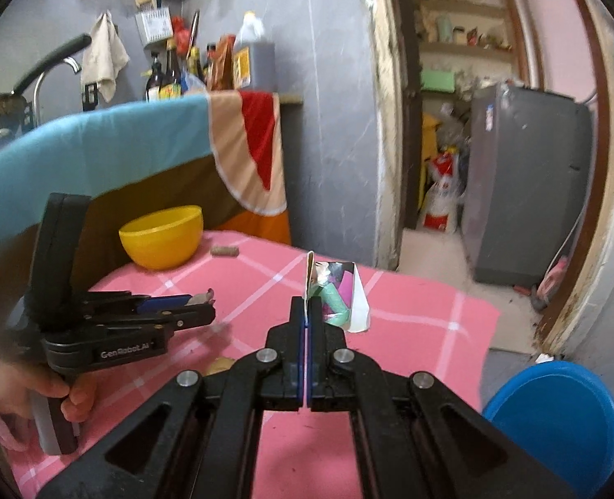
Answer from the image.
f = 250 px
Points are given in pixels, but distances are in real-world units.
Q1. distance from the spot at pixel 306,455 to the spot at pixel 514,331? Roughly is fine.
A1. Roughly 975mm in a straight line.

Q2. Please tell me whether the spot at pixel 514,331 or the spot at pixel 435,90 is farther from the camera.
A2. The spot at pixel 435,90 is further away.

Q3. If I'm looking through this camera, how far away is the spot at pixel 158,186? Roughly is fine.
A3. The camera is 355mm from the spot at pixel 158,186.

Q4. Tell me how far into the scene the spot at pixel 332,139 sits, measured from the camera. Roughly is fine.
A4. Around 618mm.

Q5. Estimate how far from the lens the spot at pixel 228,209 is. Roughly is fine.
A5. About 498mm.

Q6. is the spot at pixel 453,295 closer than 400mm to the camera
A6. yes

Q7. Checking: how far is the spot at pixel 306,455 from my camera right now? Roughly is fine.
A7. The spot at pixel 306,455 sits about 123mm away.

